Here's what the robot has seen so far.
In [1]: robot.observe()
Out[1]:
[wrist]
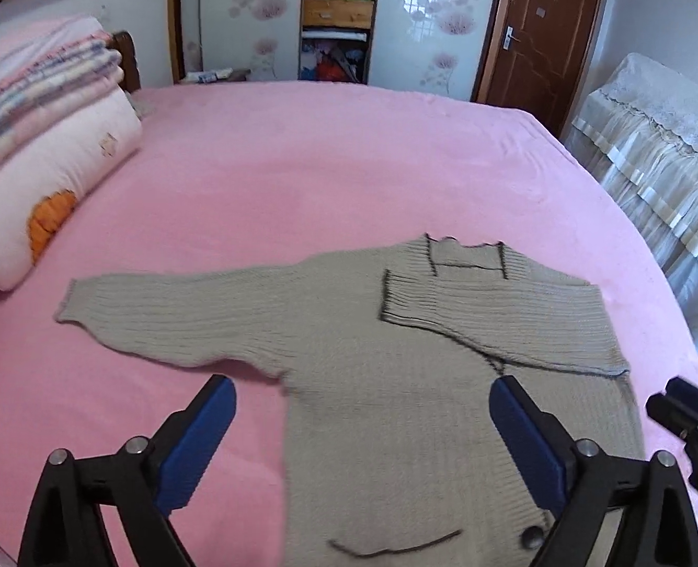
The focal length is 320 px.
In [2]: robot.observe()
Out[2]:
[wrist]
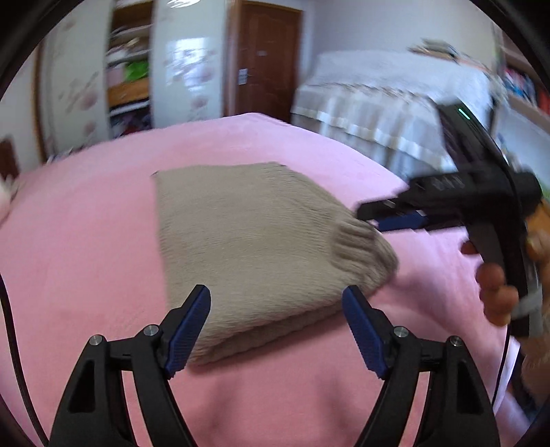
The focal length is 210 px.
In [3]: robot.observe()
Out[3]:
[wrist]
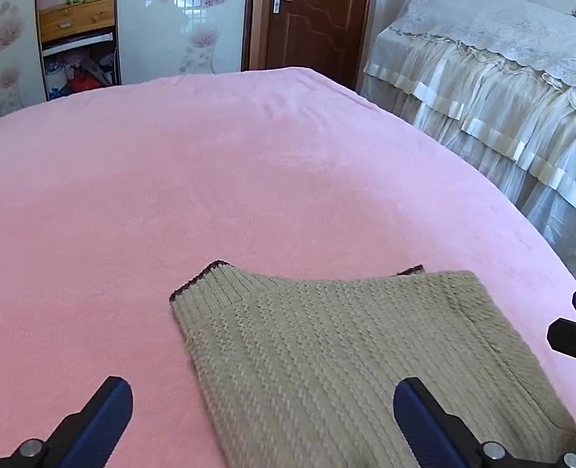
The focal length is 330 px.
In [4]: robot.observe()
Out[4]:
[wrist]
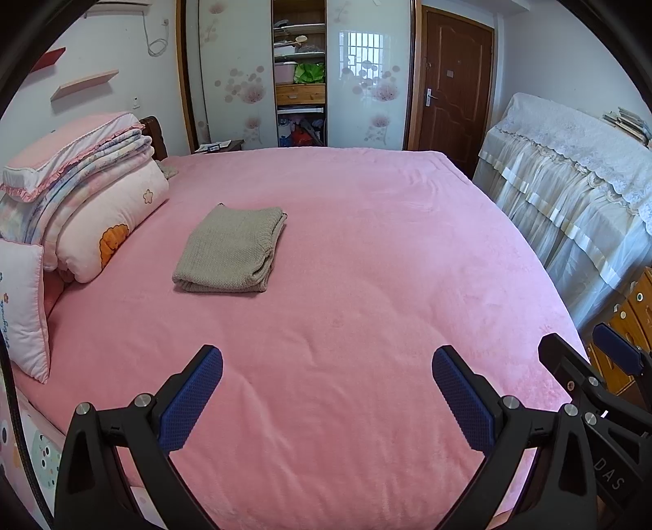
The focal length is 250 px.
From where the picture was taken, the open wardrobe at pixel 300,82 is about 1.696 m away.
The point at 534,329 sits 0.427 m from the camera.
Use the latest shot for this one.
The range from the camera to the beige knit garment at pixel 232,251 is 0.579 m.
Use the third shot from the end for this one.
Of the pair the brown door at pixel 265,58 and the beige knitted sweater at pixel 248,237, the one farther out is the brown door.
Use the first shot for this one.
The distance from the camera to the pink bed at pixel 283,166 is 0.663 m.
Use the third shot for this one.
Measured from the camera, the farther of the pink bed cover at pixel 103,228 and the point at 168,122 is the point at 168,122.
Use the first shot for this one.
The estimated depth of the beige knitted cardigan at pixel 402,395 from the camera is 0.331 m.
